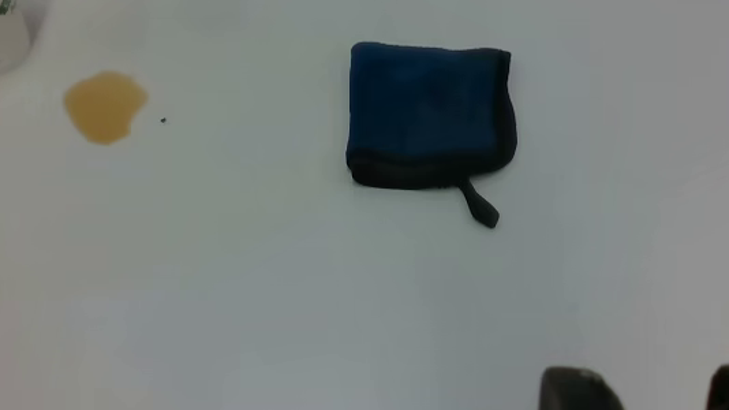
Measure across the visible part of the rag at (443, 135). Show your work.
Actual size ≈ 11.4 cm
Opposite edges: (348, 131), (516, 139)
Size in pixels = √((516 − 348)² + (139 − 131)²) = 168 px
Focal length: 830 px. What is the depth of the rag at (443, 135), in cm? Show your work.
Distance from the camera = focal length × actual size / size in pixels = 830 × 11.4 / 168 = 56.3 cm
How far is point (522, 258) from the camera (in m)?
0.527
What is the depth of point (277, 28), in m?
0.646
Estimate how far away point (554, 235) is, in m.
0.534
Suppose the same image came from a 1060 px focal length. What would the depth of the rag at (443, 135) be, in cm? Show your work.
Distance from the camera = focal length × actual size / size in pixels = 1060 × 11.4 / 168 = 71.9 cm
